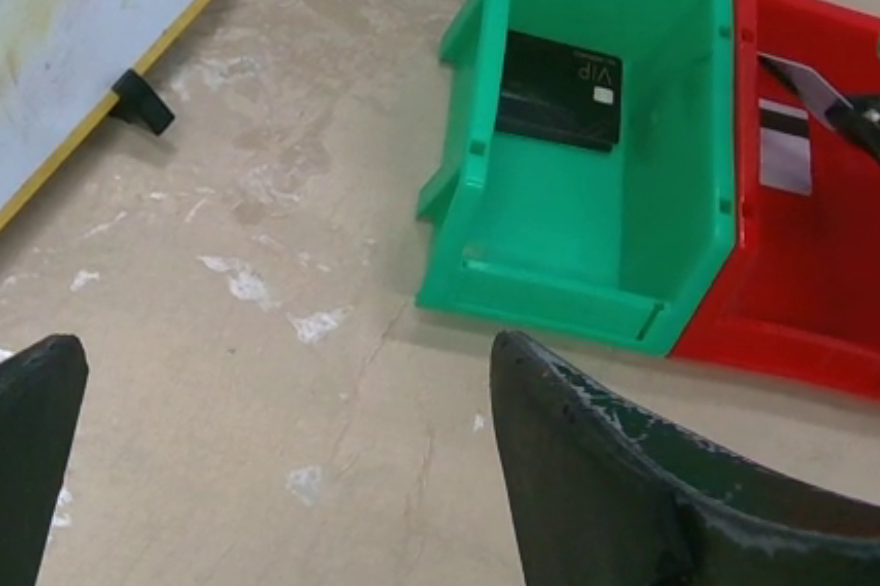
In image terms, is the green bin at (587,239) left of the end effector? Answer: No
What is the lateral distance, with direction, from the gripper tips to the black card? Answer in a sentence. Answer: My estimate is 13.3 centimetres to the right.
If the hand keeps moving straight where it points, how far until the fingertips are level with the green bin? Answer in a sentence. Answer: The green bin is 18.4 centimetres ahead.
fingertips to the black card, forward component along the tool axis only? Tell me briefly. Answer: Around 25.7 centimetres to go.
